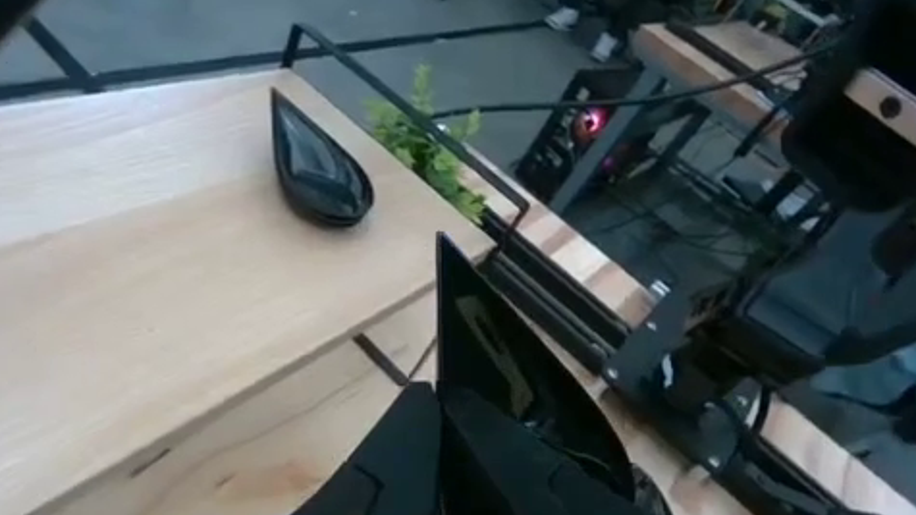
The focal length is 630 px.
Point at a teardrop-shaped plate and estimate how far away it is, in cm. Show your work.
Location: (324, 182)
Edges: (272, 133), (360, 220)
Apparent size = √((360 - 272)² + (220 - 133)²) = 124 px
Actual size ≈ 6.9 cm
Distance from the camera = focal length × actual size / apparent size = 630 × 6.9 / 124 = 35.1 cm
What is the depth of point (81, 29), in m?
2.350
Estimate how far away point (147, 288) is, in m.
0.264
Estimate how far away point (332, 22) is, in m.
3.247
